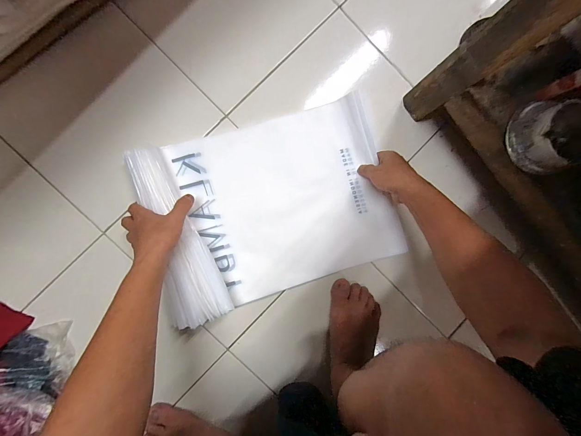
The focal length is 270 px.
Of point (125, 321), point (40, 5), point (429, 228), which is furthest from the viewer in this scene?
point (40, 5)

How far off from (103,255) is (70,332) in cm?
14.0

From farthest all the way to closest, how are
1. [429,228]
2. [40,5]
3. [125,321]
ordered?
[40,5] > [429,228] > [125,321]

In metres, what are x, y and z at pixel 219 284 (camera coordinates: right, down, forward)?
(-0.116, 0.109, 0.446)

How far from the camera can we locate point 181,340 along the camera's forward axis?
484mm

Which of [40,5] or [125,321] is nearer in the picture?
[125,321]

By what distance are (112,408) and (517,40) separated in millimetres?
564

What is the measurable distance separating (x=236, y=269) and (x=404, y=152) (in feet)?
1.31

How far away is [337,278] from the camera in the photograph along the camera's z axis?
516mm

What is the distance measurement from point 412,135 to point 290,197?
271 millimetres

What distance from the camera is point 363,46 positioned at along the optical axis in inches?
20.20

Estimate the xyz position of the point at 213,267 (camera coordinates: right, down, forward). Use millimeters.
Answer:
(-125, 81, 445)

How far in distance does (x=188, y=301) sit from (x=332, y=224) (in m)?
0.28

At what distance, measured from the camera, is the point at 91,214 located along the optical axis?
47.7 cm

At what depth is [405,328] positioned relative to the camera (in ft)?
1.69

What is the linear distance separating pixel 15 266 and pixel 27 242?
0.04 m

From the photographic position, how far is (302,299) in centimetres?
51.3

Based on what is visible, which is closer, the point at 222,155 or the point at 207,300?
the point at 207,300

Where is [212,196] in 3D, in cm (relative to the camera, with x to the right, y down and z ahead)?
(-13.9, -3.9, 48.5)

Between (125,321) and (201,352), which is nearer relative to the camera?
(125,321)

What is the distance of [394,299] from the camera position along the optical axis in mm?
523

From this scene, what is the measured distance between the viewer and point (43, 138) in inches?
20.25

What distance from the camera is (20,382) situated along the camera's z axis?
1.420 feet
